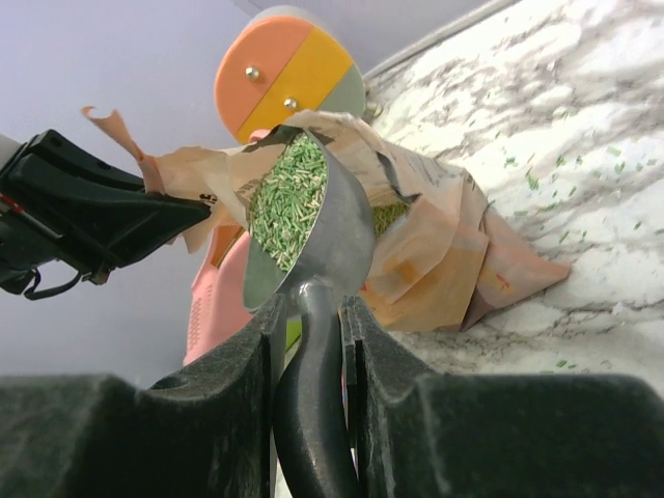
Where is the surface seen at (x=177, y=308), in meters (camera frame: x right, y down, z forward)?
(-0.329, 0.122, 0.860)

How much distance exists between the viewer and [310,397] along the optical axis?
9.8cm

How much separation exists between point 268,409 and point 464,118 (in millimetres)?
474

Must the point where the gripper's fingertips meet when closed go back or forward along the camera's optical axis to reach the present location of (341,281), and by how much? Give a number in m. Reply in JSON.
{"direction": "forward", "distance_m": 0.019}

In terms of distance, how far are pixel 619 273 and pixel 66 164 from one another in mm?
382

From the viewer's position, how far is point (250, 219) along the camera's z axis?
26.1cm

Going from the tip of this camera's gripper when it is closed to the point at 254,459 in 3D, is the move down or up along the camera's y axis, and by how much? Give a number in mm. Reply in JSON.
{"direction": "down", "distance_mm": 24}

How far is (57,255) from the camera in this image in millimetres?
293

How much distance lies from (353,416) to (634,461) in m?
0.08

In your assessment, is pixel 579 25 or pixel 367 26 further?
pixel 367 26

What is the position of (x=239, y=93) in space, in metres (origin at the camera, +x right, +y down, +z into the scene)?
(-0.151, -0.250, 0.649)

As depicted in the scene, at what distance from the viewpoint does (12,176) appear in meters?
0.26

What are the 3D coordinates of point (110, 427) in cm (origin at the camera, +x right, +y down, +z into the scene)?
(-2.0, 1.6, 3.5)

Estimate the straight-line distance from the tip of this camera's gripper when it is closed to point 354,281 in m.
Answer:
0.03

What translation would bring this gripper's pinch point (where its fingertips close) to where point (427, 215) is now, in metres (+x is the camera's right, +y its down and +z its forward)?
(0.063, -0.040, 0.097)

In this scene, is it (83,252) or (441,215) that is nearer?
(441,215)

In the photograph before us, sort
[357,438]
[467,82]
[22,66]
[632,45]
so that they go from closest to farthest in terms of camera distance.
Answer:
[357,438]
[632,45]
[467,82]
[22,66]

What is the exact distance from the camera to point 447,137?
503 millimetres

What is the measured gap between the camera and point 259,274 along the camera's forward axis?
217 mm

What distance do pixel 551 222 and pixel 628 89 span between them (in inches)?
4.96

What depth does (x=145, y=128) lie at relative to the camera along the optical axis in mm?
802

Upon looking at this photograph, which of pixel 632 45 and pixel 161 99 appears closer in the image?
pixel 632 45

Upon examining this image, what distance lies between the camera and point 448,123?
1.692 ft

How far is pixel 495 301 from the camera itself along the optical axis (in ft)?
1.03

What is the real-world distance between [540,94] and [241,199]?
325mm

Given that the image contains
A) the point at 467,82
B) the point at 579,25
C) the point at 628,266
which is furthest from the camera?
the point at 467,82

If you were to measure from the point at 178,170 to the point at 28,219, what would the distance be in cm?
10.5
